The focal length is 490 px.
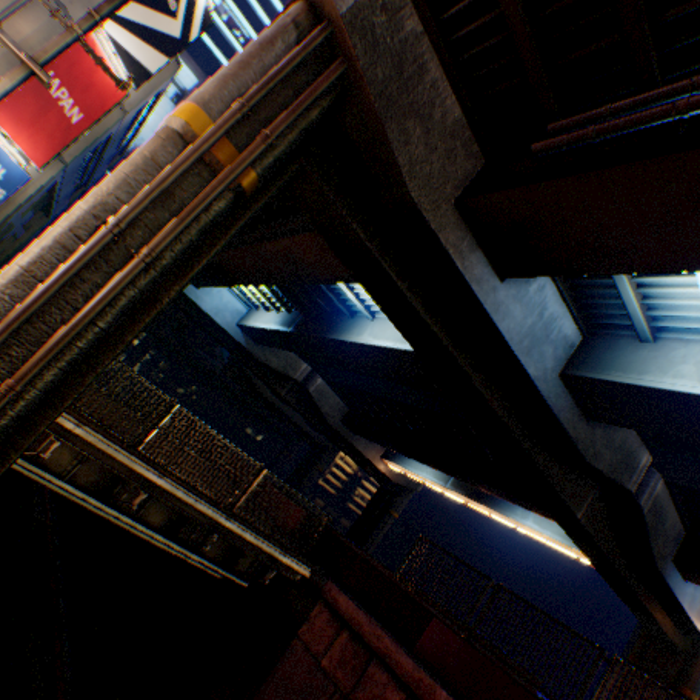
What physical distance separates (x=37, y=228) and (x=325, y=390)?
20504mm

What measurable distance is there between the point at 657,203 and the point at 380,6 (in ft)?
18.7

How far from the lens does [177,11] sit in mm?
20098

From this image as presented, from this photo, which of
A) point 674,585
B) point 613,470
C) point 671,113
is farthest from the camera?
point 674,585

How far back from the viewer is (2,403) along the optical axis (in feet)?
22.8

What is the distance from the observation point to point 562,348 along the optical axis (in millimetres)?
12407

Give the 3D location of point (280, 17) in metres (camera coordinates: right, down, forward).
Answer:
(-1.10, -5.58, 9.15)

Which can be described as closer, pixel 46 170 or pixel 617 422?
pixel 617 422

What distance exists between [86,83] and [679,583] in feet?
94.4

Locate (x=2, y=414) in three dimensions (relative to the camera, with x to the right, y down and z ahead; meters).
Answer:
(-4.76, 0.95, 7.28)

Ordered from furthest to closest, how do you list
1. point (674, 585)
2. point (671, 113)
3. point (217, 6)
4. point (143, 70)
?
point (217, 6) → point (143, 70) → point (674, 585) → point (671, 113)

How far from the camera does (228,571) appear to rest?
1340cm

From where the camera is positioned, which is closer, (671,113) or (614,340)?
(671,113)

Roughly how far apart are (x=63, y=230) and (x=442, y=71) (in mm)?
7105

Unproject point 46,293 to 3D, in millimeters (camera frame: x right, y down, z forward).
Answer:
(-3993, -703, 7127)

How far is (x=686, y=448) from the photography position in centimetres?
1409

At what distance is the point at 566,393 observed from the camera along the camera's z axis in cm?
1271

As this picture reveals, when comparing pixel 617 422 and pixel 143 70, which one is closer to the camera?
pixel 617 422

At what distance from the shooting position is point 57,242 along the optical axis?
24.6ft

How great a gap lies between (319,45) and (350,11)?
2.34ft

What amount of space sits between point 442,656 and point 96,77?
68.7 feet

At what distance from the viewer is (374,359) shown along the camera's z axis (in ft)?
70.9

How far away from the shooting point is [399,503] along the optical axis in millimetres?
44171
